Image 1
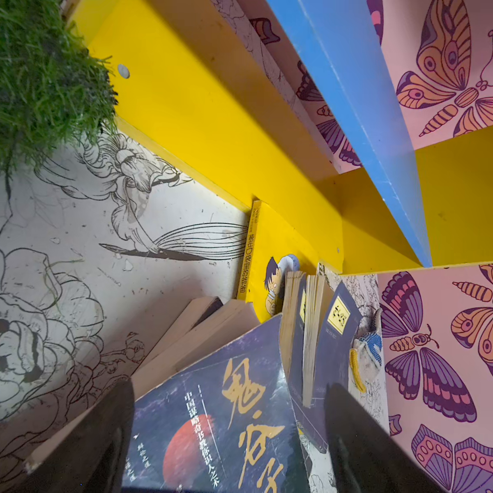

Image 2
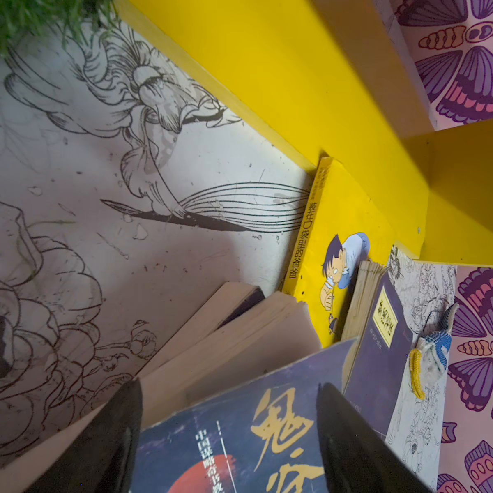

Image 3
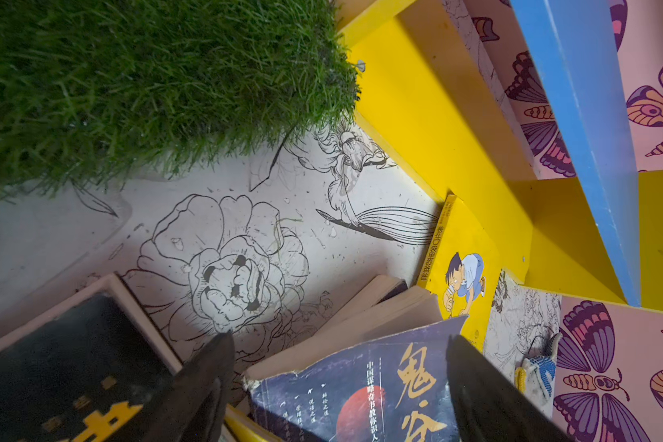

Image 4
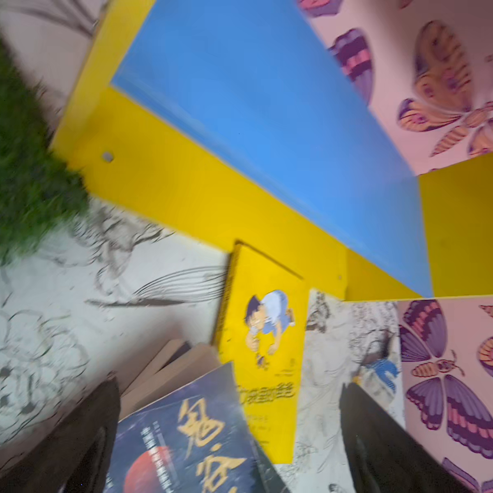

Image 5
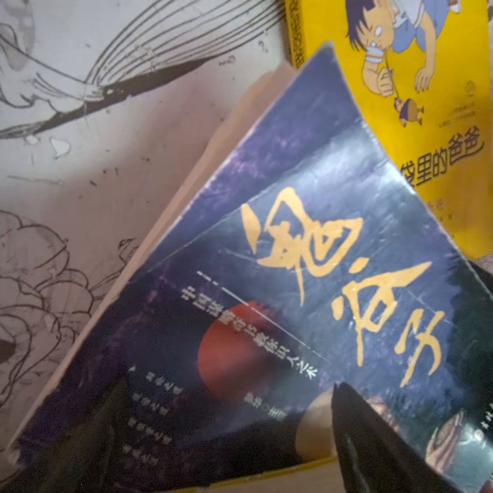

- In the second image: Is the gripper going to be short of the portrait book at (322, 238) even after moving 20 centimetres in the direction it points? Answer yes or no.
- No.
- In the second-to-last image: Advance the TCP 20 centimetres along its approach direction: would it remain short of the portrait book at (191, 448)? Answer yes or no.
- No.
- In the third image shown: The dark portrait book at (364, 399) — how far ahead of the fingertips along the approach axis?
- 4.0 centimetres.
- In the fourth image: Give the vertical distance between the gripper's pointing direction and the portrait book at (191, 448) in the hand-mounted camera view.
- Down 14.6 centimetres.
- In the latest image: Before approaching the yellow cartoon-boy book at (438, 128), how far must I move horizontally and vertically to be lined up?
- Right 13.2 centimetres and up 7.0 centimetres.
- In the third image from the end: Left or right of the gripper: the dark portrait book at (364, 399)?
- Right.
